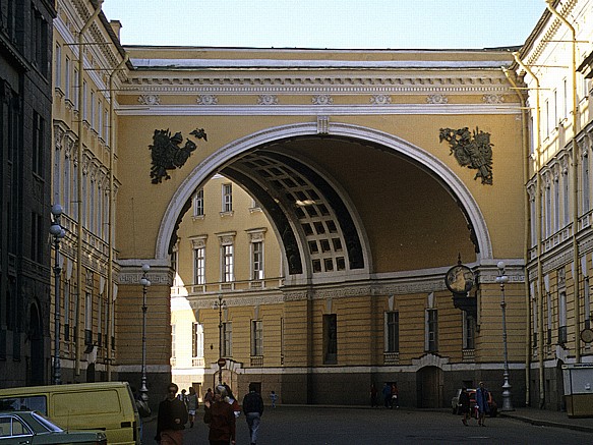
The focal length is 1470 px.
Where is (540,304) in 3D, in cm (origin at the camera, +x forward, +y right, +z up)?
(5576, 925, -312)

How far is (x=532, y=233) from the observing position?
190 feet

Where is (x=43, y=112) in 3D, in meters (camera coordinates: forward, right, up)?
(42.72, -7.32, 3.17)

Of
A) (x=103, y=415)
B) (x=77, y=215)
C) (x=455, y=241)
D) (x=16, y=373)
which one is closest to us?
(x=103, y=415)

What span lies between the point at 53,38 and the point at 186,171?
13.0 m

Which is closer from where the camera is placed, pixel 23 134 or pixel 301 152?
pixel 23 134

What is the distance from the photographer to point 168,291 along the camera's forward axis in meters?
57.7

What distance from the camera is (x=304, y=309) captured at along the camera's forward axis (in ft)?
238

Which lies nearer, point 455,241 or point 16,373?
point 16,373

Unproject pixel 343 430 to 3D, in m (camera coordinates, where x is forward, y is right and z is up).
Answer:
(41.74, 1.32, -5.87)

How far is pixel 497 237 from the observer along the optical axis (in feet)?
191

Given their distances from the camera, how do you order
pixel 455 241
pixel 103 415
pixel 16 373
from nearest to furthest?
pixel 103 415 → pixel 16 373 → pixel 455 241

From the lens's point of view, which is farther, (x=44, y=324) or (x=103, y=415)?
(x=44, y=324)

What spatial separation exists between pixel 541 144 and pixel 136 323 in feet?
56.2

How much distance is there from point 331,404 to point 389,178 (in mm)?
11422

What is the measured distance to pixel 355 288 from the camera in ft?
230

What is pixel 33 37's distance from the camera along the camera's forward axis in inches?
1635

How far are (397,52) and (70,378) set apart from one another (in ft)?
64.8

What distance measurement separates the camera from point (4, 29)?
37.7 m

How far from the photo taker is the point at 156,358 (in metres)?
57.2

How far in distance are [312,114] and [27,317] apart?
20716mm

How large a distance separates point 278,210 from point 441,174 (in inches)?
656

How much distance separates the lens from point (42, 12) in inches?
1680
